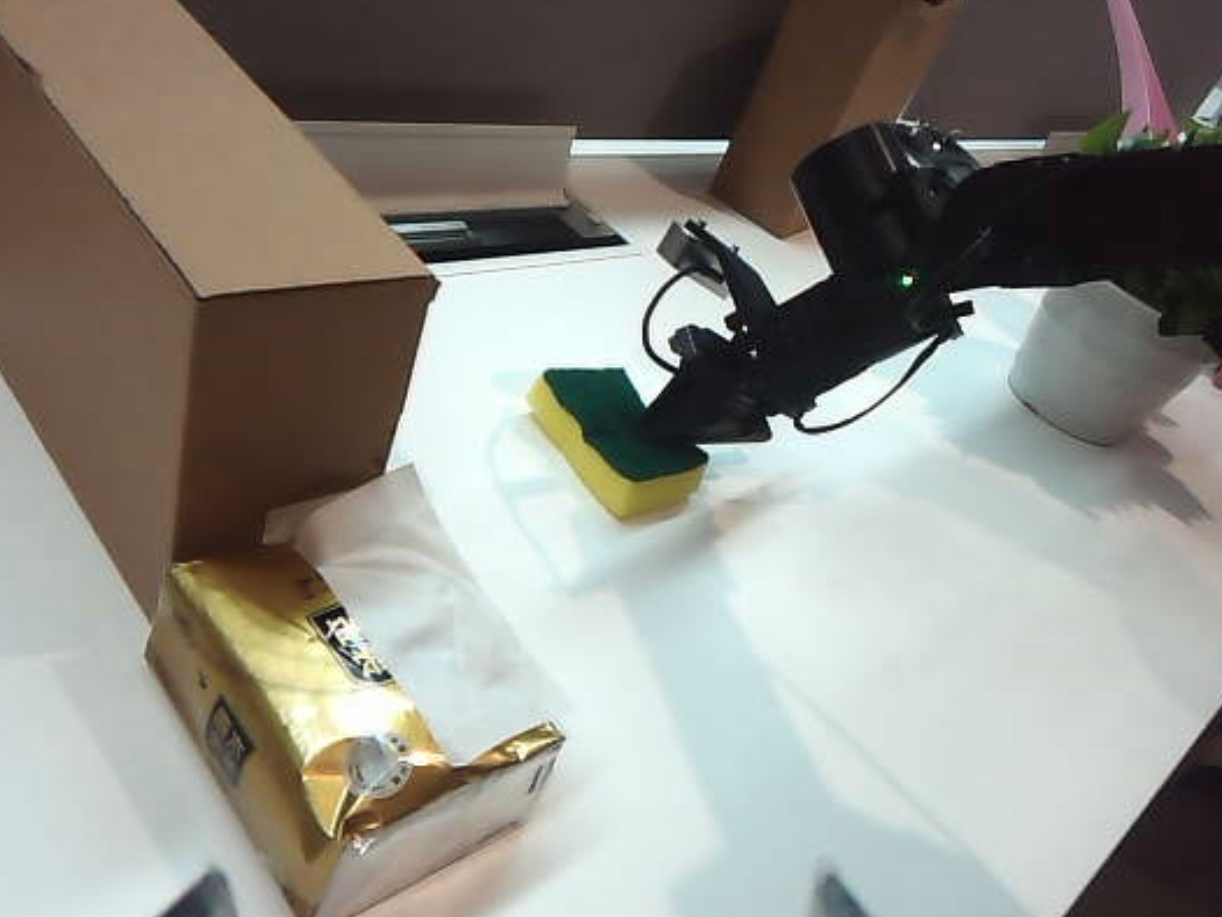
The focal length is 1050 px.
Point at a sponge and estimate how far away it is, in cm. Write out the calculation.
Pixel: (615, 438)
Edges: (547, 370), (678, 506)
Apparent size = √((678 − 547)² + (506 − 370)²) = 189 px
Real size ≈ 11.6 cm
Distance from the camera = focal length × real size ÷ apparent size = 1050 × 11.6 ÷ 189 = 64.4 cm
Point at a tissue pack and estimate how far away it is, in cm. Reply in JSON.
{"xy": [350, 727], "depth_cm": 36.6}
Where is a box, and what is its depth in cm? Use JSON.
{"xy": [164, 278], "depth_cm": 34.9}
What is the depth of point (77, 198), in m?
0.39
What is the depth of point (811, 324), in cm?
57.2
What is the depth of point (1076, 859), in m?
0.54
